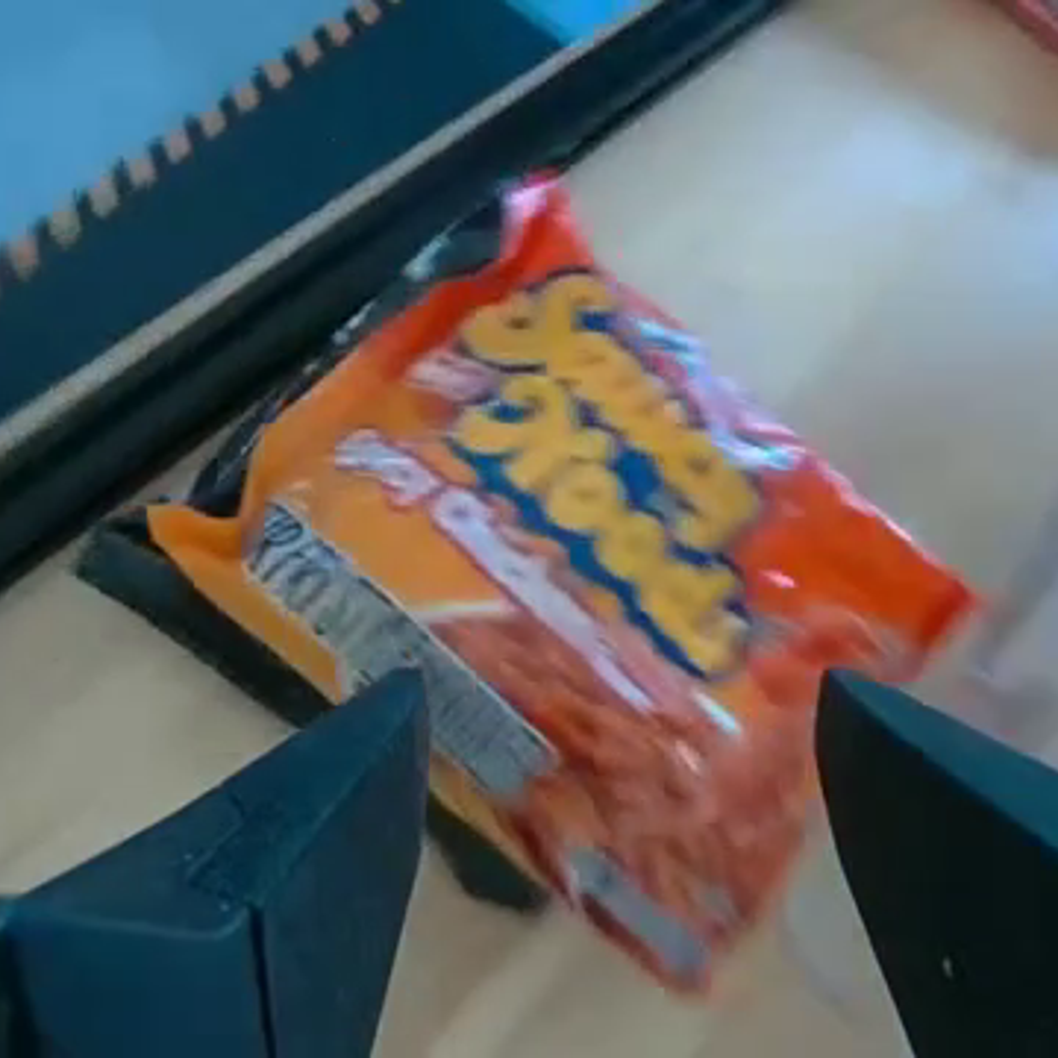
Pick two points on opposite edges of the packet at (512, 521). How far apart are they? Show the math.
Real size ≈ 12.6 cm
Edges: (345, 356), (807, 811)
Size in pixels = √((807 − 345)² + (811 − 356)²) = 648 px
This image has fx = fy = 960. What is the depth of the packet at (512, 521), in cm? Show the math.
Depth = focal length × real size / size in pixels = 960 × 12.6 / 648 = 18.7 cm
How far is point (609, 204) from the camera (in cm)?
30.1
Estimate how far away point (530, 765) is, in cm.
17.1
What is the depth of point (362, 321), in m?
0.19
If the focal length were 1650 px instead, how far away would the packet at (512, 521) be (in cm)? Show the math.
Depth = focal length × real size / size in pixels = 1650 × 12.6 / 648 = 32.1 cm
